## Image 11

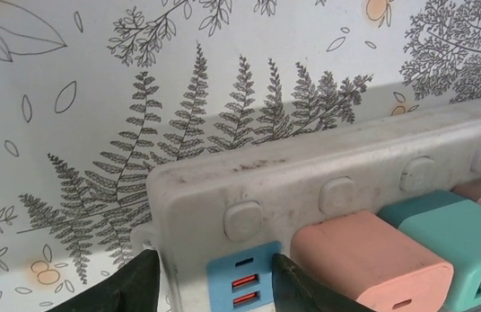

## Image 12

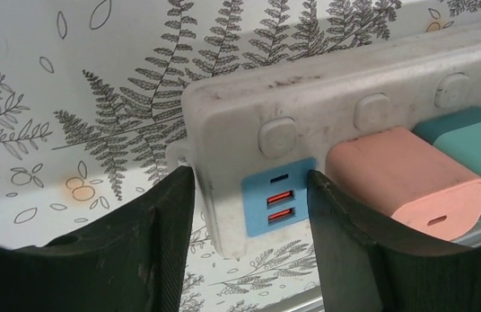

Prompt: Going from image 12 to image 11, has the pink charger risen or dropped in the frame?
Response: dropped

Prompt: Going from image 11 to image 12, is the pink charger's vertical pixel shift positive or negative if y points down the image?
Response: negative

